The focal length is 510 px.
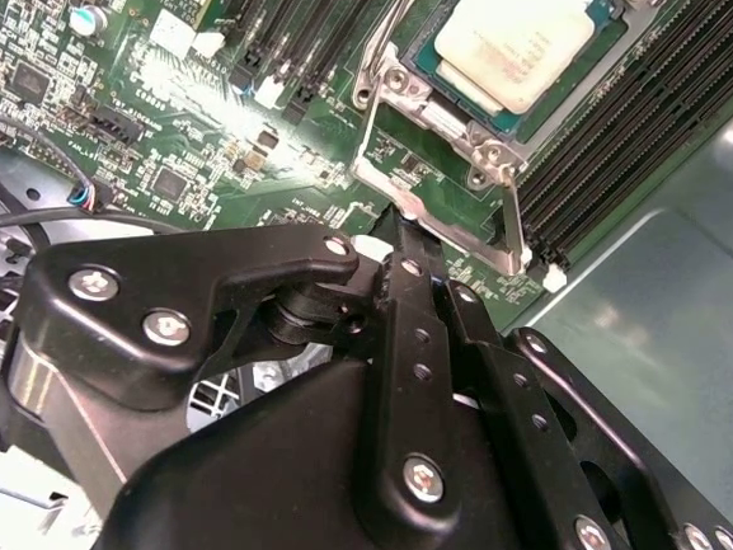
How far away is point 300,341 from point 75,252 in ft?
0.173

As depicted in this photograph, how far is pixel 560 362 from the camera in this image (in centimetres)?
11.8

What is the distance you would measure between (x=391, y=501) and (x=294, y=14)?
159 millimetres

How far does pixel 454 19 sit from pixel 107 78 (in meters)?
0.125

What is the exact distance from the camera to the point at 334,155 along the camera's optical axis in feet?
0.646

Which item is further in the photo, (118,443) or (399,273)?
(399,273)

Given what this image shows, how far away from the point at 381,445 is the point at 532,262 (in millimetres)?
157

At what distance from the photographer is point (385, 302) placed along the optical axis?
0.109 meters

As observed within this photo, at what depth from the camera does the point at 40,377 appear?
0.068 metres

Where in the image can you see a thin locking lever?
(513, 221)

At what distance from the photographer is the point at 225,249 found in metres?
0.094

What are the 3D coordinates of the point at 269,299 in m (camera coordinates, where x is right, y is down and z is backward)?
(-0.021, 0.005, -0.108)

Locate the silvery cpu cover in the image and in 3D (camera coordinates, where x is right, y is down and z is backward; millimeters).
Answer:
(393, 85), at (9, -67, -176)

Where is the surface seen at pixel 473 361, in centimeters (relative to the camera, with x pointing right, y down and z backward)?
(2.1, 1.7, -10.1)

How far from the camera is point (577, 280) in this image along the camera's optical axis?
220 mm

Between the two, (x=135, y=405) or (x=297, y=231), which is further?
(x=297, y=231)

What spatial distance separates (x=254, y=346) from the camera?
106 mm

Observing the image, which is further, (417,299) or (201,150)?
(201,150)

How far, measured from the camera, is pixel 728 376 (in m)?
0.146
